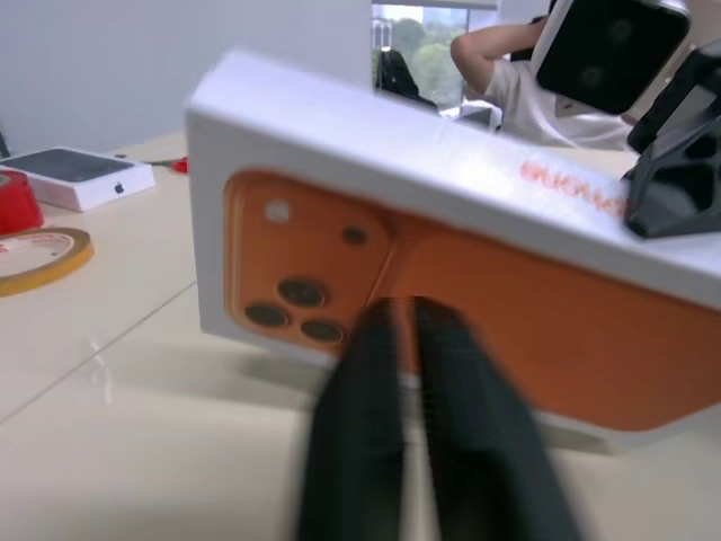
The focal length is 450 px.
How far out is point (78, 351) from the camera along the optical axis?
25.3 cm

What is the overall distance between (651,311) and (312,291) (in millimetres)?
93

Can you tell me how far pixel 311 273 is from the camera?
13.0cm

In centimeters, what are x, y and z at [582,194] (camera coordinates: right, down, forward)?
(5.3, -1.9, 10.7)

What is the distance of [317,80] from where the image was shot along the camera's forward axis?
0.11 meters

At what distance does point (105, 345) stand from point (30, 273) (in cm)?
11.4

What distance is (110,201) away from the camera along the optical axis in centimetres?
46.9

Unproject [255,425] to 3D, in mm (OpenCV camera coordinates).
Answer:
(-50, 71, 202)

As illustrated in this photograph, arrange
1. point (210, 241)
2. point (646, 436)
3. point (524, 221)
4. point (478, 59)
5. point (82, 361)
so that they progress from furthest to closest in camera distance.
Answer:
point (478, 59) → point (82, 361) → point (646, 436) → point (210, 241) → point (524, 221)

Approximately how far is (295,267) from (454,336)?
63mm

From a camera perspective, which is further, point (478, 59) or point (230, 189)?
point (478, 59)

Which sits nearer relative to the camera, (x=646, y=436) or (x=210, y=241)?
(x=210, y=241)

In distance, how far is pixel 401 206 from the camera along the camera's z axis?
4.14 inches

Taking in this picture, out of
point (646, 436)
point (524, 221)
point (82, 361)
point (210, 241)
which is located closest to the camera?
point (524, 221)

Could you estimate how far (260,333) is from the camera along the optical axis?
6.37 inches

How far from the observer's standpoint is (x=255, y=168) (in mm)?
106

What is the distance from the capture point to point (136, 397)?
220 millimetres

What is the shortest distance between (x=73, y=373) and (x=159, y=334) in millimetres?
48

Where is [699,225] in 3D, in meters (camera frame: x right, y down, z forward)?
(0.078, -0.010, 0.102)

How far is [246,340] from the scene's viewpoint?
0.17 m

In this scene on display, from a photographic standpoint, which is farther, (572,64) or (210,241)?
(572,64)

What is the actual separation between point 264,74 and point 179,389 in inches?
6.84

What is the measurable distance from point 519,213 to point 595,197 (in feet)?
0.07
